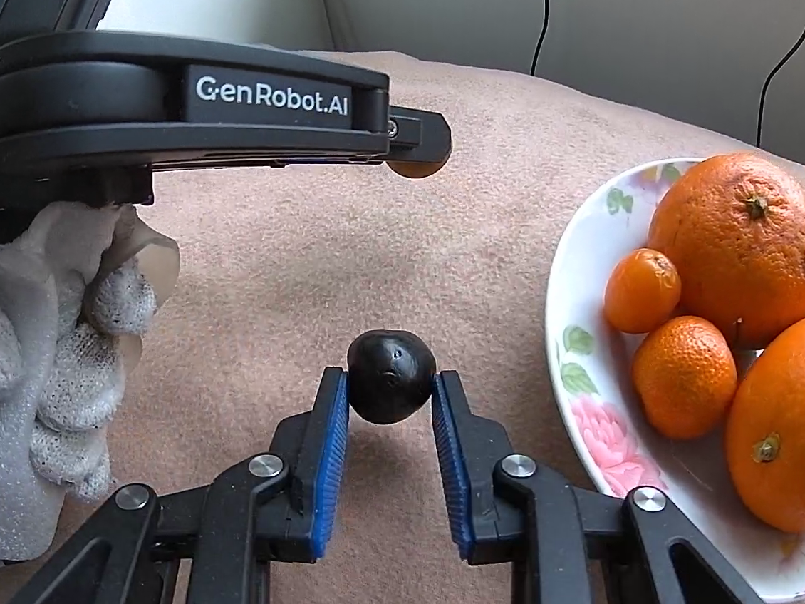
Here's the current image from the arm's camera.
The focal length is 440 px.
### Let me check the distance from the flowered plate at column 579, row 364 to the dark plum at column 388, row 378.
approx. 5.7 centimetres

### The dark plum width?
approx. 2.4 centimetres

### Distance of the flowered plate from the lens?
approx. 12.0 centimetres

